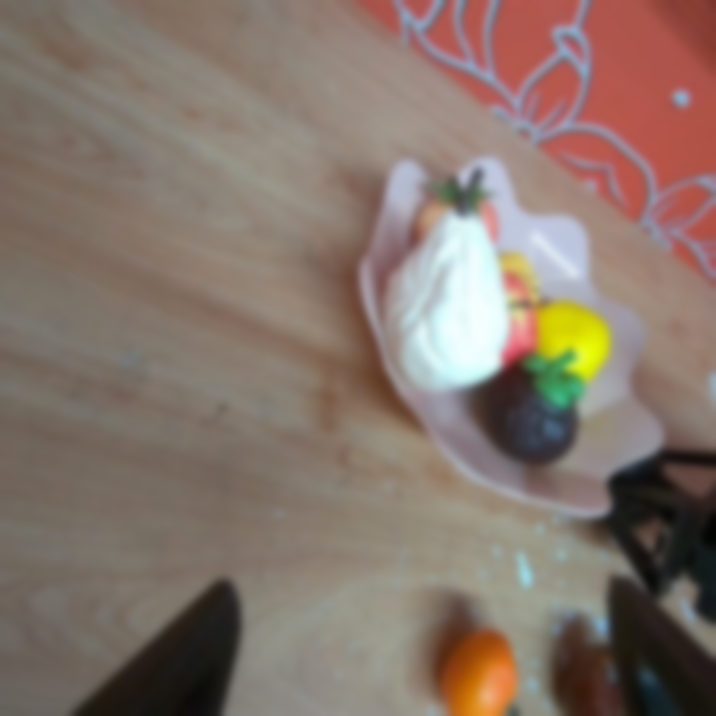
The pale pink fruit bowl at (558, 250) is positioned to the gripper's right.
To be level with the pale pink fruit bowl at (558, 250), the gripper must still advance 30.2 centimetres.
